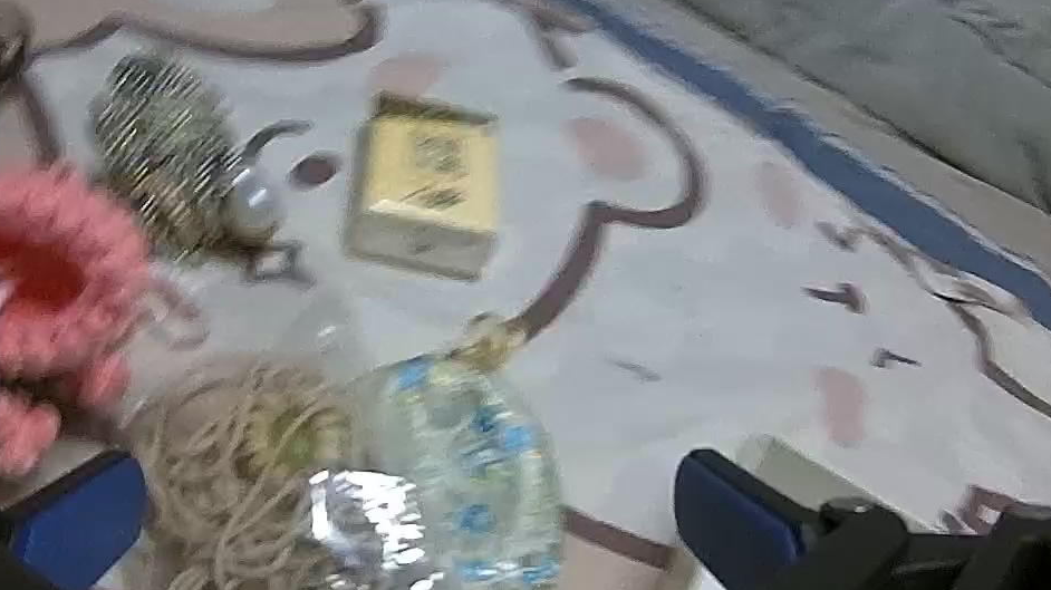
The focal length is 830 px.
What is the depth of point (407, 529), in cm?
22.0
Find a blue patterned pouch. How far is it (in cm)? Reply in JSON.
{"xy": [472, 482], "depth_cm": 23.2}
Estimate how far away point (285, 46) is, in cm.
39.6
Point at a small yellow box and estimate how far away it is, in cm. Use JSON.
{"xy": [427, 186], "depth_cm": 31.9}
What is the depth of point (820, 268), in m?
0.391
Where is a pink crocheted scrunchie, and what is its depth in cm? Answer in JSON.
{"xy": [20, 270], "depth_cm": 18.8}
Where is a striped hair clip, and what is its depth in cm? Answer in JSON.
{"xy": [176, 147], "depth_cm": 29.8}
